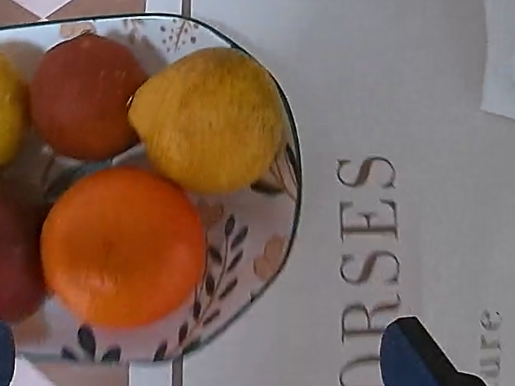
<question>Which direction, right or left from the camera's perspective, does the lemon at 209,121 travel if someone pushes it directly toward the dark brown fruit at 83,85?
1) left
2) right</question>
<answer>1)</answer>
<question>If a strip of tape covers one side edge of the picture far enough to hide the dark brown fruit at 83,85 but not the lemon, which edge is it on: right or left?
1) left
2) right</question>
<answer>1)</answer>
